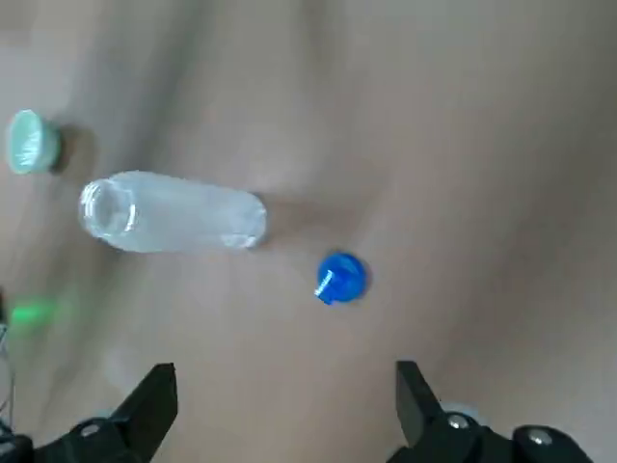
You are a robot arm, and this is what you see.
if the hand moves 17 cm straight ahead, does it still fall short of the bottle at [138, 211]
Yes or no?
yes
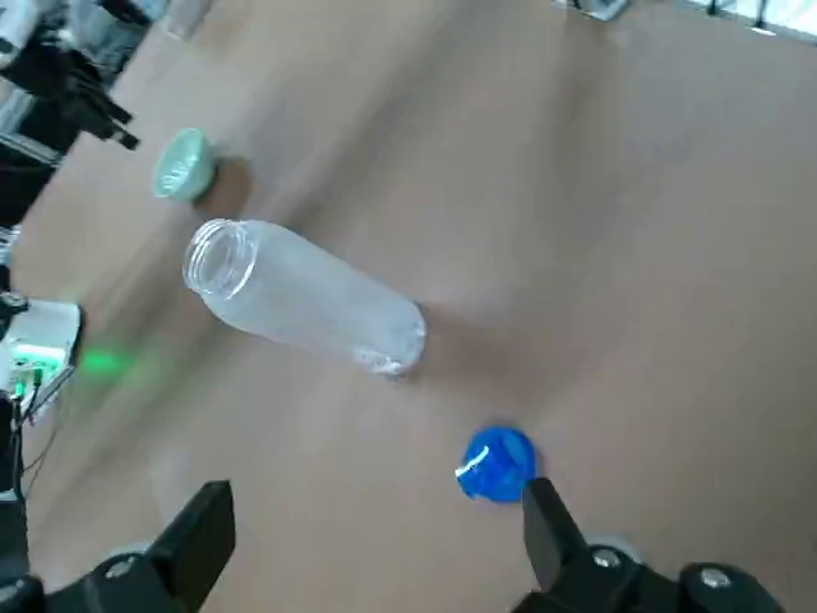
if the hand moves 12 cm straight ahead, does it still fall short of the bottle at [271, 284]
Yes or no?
yes
